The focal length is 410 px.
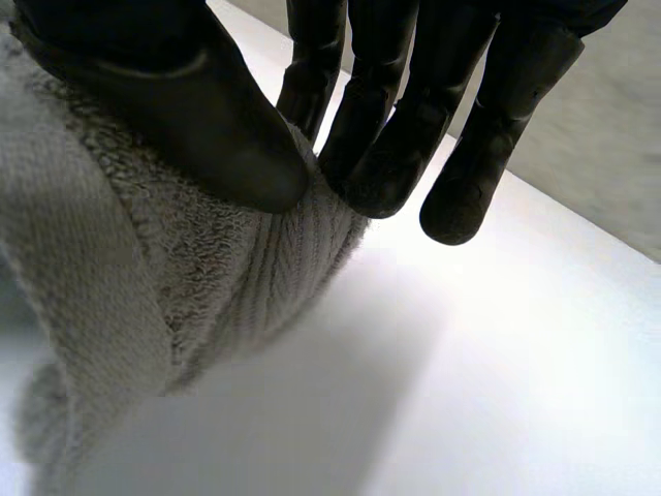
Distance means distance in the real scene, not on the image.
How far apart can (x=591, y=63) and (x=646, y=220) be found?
0.721 ft

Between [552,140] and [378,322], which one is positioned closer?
[378,322]

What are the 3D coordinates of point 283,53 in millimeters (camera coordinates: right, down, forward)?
(-69, -304, 643)

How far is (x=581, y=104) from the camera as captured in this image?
535mm

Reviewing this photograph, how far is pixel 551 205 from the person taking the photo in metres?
0.550

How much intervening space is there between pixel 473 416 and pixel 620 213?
1.548 ft

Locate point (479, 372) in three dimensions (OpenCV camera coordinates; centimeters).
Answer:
(9.7, 8.2, 25.8)

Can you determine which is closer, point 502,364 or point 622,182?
point 502,364

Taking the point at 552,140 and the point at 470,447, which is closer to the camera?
the point at 470,447

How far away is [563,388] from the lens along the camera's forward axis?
26.7 cm

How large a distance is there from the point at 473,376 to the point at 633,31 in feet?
1.620

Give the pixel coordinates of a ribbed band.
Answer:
(288,259)

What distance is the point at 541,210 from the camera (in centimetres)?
52.2

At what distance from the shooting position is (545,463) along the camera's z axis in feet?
0.737

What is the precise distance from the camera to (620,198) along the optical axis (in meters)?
0.547

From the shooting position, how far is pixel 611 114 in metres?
0.521

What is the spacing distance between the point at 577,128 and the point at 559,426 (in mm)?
450

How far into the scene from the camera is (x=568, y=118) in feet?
1.800
